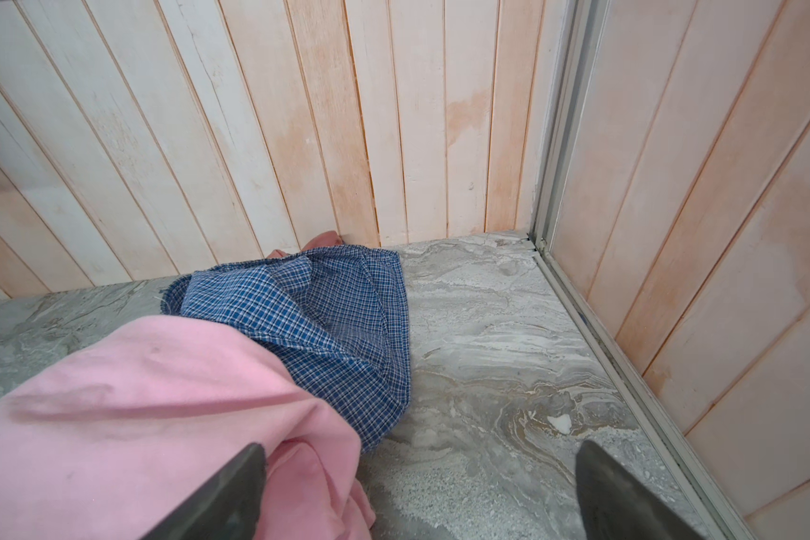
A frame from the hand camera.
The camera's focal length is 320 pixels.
How far is the large pink cloth at (120, 429) from the end effector fingertips, in centimetres? Tell me briefly. -> 14.0 cm.
